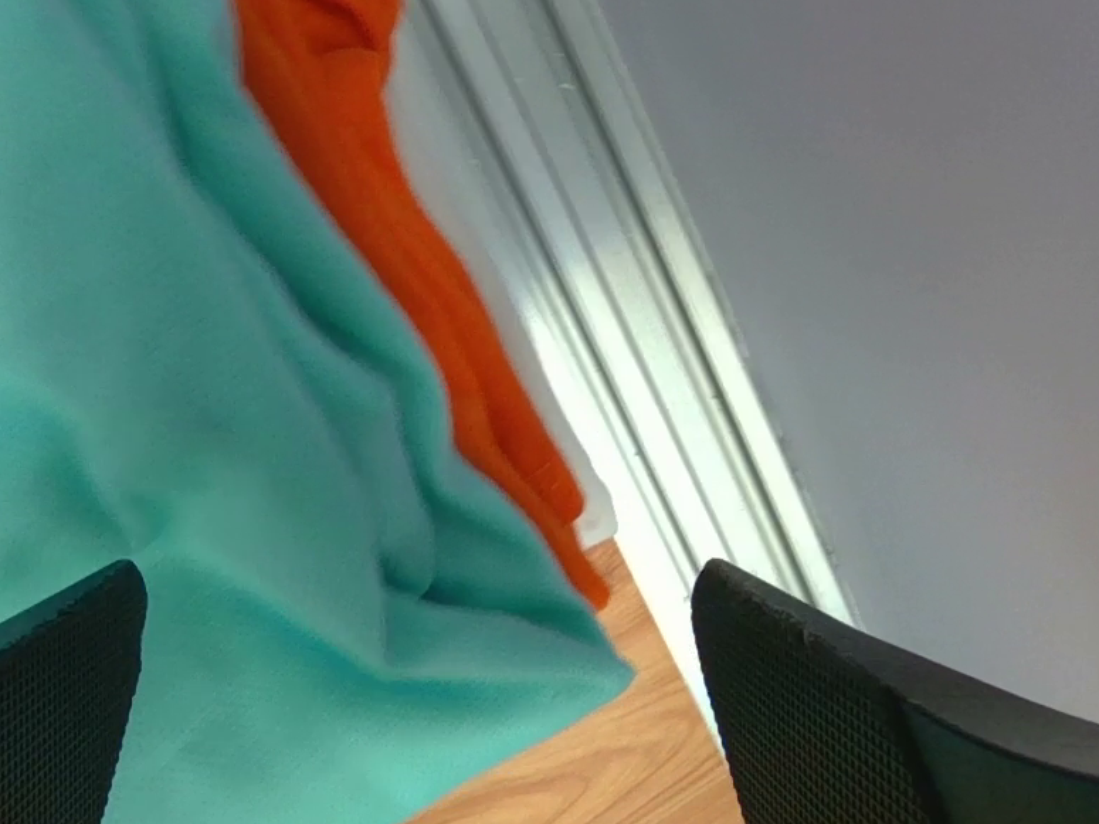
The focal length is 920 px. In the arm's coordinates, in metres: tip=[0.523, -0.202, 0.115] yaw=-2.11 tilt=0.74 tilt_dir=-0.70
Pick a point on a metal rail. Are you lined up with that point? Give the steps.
Metal rail: pixel (640, 380)
Spot straight below the gripper: (408, 535)
Gap right in the image: about 0.068 m
Gap up in the image: about 0.024 m
Image right, in the arm's axes = (cos(yaw), sin(yaw)) = (cos(-2.11), sin(-2.11)) = (-0.513, -0.858)
Image up, in the arm's axes = (-sin(yaw), cos(yaw)) = (0.858, -0.513)
Move = gap right * image right + gap up * image up = 0.068 * (-0.513, -0.858) + 0.024 * (0.858, -0.513) = (-0.014, -0.071) m
New position = tip + move = (0.523, -0.202) + (-0.014, -0.071) = (0.509, -0.273) m
Length of the move = sqrt((-0.014)^2 + (-0.071)^2) = 0.072 m
Lined up (within 0.02 m)? 0.072 >= 0.02, so no
